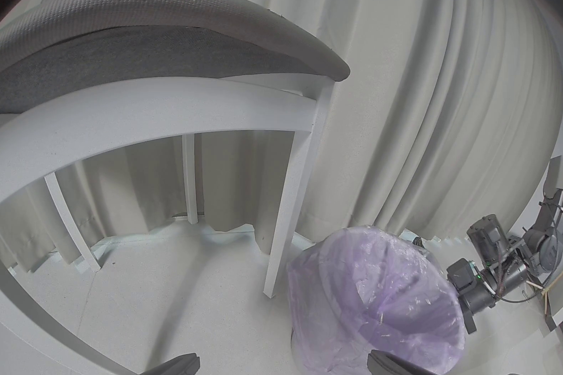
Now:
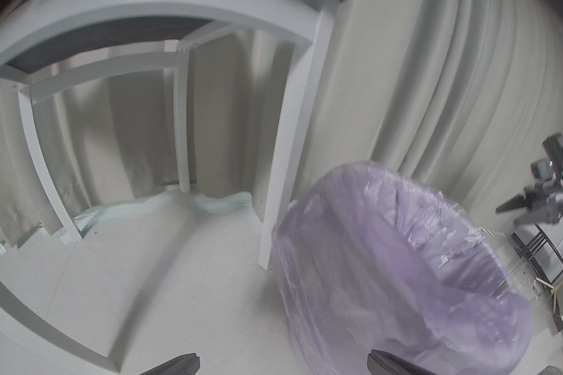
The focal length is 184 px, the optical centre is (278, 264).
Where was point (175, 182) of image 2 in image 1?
[184, 214]
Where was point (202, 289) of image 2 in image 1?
[218, 315]
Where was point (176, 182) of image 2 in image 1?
[184, 214]
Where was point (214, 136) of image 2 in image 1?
[221, 179]
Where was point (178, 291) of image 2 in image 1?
[198, 318]
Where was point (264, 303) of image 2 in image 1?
[270, 326]
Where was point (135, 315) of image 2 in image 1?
[163, 340]
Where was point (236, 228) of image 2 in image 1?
[242, 260]
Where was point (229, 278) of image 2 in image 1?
[240, 306]
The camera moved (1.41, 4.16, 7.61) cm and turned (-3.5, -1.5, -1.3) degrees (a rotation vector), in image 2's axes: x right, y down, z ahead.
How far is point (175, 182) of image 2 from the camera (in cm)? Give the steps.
Match in image 1: (184, 214)
Lens distortion: too large to triangulate
Depth by eye ~ 49.9 cm
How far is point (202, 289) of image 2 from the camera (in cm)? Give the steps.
Match in image 1: (218, 315)
Lens distortion: small
Without the rotation = (218, 315) rotated by (3.5, 1.5, 1.3) degrees = (223, 301)
Shift in x = 223 - 202 = 21 px
Pixels from centre = 223 - 278 = -55 px
Depth = (focal length * move right - pixels from centre * move ahead) / shift = (184 * 1.41 - (-55) * 7.61) / 21 = (259.44 - (-418.55)) / 21 = 677.99 / 21 = 32.3 cm
